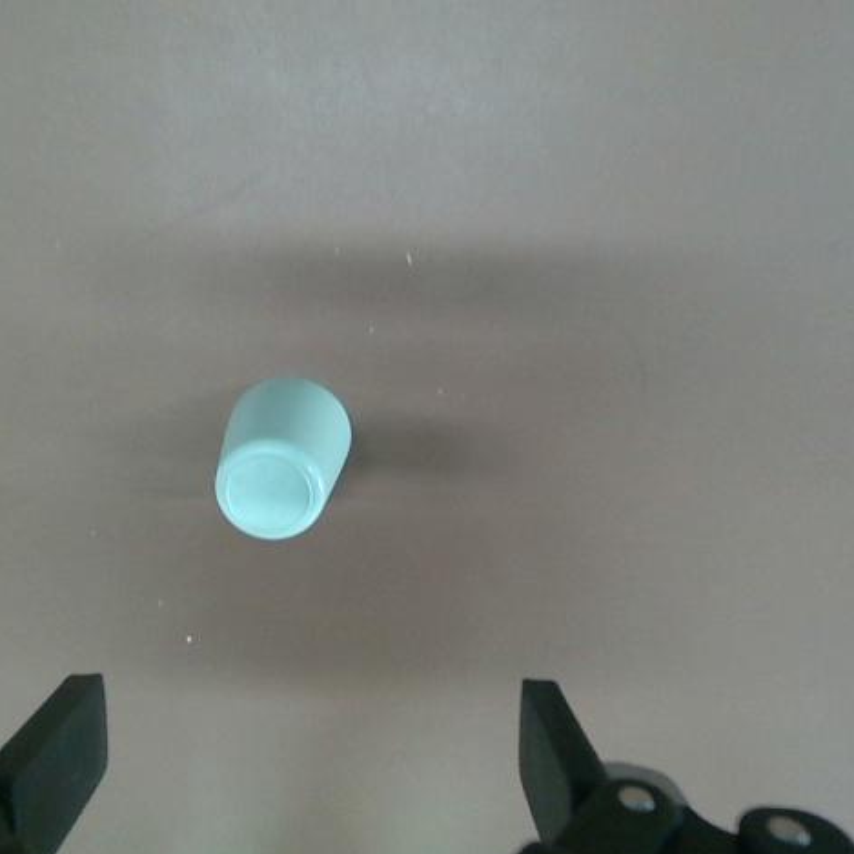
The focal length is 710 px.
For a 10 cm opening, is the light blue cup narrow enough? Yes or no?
Yes.
